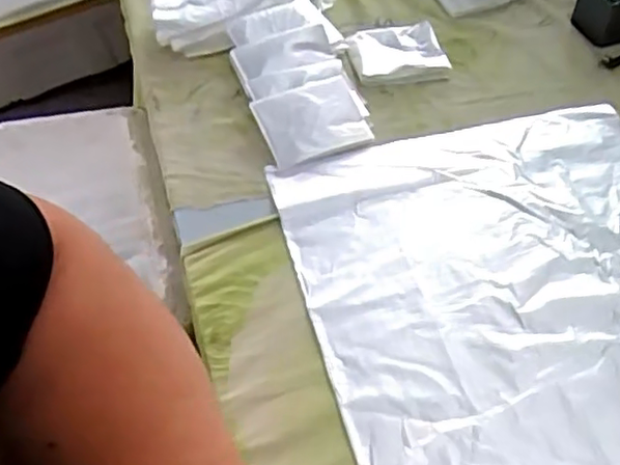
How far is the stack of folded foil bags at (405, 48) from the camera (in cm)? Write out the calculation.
Edge pixels: (352, 64), (444, 50)
Physical span: about 8.9 cm
Span in the image = sqrt((444 - 352)^2 + (64 - 50)^2) = 93 px
Focal length: about 660 px
Depth = focal length * physical span / span in the image = 660 * 8.9 / 93 = 63.2 cm
